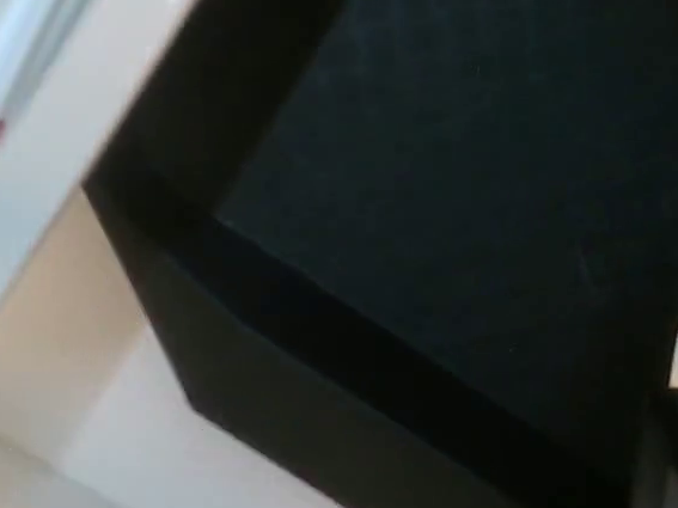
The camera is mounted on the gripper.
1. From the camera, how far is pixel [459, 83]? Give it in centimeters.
roughly 26.6 centimeters
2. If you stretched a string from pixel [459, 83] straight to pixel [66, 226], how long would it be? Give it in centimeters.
roughly 10.6 centimeters
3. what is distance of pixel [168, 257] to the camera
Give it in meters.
roughly 0.254 meters
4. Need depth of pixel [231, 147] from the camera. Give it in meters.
roughly 0.269 meters
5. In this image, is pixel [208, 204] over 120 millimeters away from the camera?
yes
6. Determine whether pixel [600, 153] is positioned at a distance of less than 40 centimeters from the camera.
yes
